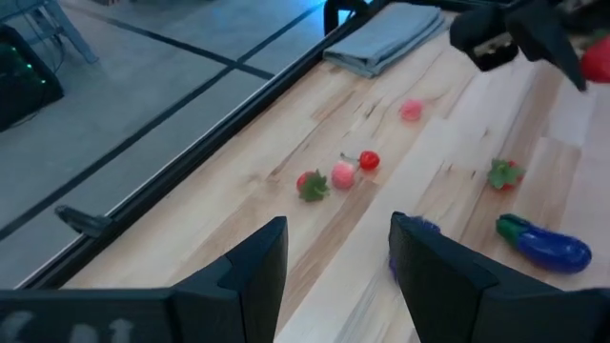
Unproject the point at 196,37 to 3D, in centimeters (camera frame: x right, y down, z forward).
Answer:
(-93.9, -115.7, 259.0)

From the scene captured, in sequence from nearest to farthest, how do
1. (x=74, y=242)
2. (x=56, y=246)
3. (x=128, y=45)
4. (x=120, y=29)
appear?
(x=74, y=242) < (x=56, y=246) < (x=128, y=45) < (x=120, y=29)

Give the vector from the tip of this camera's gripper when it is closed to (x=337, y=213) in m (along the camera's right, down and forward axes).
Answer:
(0.024, 0.025, 0.243)

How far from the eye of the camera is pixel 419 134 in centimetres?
41.8

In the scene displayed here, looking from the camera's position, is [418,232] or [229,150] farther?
[229,150]

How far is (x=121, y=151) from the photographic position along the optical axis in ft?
5.762

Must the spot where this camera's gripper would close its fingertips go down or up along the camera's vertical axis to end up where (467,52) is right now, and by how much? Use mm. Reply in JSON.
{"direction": "up", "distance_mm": 134}

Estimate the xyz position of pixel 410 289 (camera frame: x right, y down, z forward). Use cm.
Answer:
(2.9, 3.3, 8.8)

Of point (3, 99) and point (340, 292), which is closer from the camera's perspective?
point (340, 292)

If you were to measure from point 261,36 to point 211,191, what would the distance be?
2373mm

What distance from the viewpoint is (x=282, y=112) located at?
47.8cm

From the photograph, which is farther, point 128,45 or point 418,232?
point 128,45

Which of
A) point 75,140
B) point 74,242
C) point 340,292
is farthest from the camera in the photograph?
point 75,140

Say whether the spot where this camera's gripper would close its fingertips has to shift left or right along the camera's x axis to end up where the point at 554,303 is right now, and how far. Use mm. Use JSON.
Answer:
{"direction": "right", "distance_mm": 24}

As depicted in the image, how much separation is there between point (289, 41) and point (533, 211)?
232.1 centimetres

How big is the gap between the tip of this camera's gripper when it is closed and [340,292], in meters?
0.210

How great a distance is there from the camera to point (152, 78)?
224.3 centimetres

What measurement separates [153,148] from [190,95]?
0.484 meters

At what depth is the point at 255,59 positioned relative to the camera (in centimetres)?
224.7

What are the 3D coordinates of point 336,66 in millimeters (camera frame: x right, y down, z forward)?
(51, -192, 546)

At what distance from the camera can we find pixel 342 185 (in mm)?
366

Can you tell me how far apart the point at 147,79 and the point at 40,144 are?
2.569 feet

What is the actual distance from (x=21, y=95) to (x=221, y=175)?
2.552 meters

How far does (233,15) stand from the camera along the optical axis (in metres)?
2.790

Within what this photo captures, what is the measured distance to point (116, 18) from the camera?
10.005ft

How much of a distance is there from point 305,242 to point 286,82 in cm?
28.9

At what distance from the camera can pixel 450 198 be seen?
34.9 cm
